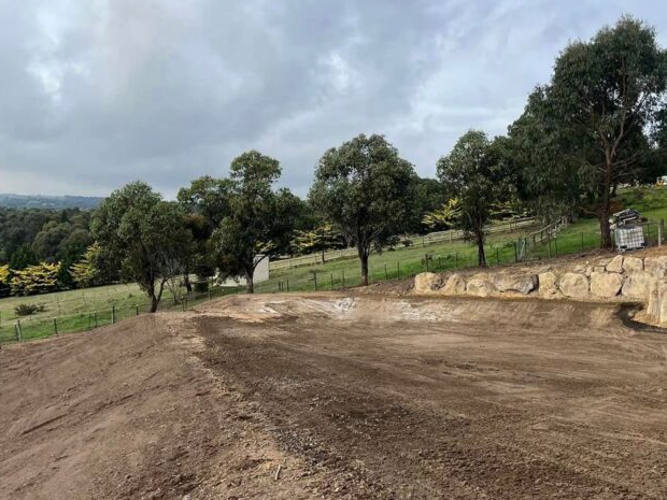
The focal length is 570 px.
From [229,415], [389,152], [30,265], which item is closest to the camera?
[229,415]

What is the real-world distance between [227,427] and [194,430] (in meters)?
0.62

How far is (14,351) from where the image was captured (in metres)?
28.3

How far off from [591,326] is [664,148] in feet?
42.8

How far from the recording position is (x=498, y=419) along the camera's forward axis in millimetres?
8427

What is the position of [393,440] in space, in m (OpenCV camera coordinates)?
(0.81, 2.53, 7.63)

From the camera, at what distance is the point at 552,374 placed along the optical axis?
38.3ft

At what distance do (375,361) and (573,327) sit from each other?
799cm

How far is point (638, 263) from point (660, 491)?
17.1m

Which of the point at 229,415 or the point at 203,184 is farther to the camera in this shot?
the point at 203,184

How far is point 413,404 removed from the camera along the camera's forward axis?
31.5 ft

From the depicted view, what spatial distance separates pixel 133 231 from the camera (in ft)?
116

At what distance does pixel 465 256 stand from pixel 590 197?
11.2m

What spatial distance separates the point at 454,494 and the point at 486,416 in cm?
316

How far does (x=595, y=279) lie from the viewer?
70.5 ft

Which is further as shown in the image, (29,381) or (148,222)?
(148,222)

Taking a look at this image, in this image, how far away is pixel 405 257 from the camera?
48.7m

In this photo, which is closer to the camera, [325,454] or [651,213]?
[325,454]

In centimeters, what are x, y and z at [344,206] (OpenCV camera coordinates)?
(71, -242, 3196)

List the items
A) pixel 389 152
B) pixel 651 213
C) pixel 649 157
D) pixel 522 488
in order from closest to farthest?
1. pixel 522 488
2. pixel 649 157
3. pixel 389 152
4. pixel 651 213

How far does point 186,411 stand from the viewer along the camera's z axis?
9891 mm

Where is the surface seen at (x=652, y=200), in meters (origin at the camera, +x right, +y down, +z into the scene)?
(29.83, -4.62, 50.79)

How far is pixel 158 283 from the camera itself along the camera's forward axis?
165 ft
